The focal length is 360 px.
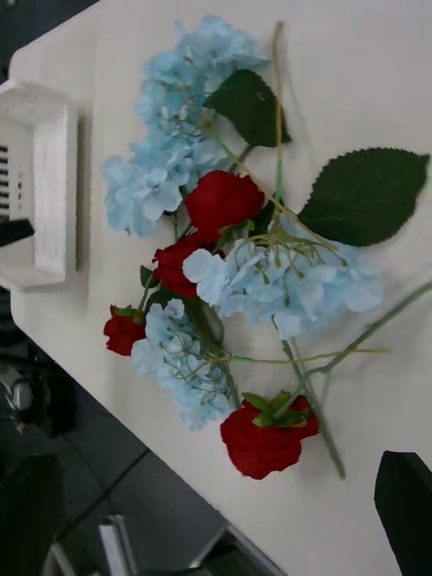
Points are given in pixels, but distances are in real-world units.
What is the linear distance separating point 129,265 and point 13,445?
4018mm

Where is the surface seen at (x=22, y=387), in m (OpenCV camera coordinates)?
(-1.317, 0.688, 2.455)

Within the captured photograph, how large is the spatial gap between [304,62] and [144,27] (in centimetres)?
30.4

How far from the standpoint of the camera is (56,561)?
2.750m

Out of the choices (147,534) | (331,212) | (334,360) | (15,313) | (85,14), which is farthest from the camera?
(147,534)

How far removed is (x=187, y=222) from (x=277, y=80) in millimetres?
201

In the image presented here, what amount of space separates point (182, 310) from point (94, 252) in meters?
0.338

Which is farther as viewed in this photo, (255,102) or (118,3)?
(118,3)

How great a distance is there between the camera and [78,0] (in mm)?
2064

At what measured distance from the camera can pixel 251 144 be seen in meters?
0.360

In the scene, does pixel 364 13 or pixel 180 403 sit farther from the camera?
pixel 180 403

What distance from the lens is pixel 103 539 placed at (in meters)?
2.285

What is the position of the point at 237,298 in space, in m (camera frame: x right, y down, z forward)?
(0.022, 0.008, 0.304)

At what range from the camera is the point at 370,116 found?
0.307 metres

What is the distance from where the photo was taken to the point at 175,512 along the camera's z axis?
1.821 meters

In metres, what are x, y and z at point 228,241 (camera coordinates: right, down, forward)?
(0.018, -0.051, 0.381)

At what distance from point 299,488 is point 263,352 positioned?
154 mm

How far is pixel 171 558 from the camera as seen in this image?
1.871 m

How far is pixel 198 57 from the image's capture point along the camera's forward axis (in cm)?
36.6

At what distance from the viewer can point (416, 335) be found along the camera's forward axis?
295mm

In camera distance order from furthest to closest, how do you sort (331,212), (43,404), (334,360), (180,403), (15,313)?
(43,404), (15,313), (180,403), (334,360), (331,212)

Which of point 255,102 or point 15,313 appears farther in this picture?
point 15,313

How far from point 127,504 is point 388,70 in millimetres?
2483
